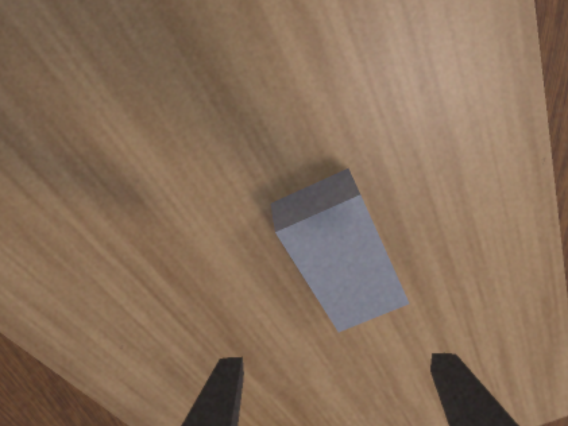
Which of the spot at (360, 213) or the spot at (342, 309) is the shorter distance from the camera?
spot at (360, 213)

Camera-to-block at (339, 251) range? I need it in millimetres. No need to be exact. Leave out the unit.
159

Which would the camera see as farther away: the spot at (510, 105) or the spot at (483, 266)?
spot at (483, 266)

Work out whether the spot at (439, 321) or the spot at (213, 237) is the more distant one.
spot at (439, 321)

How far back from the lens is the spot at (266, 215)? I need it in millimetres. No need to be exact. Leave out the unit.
168

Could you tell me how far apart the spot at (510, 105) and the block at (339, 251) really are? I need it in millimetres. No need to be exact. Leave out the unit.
76

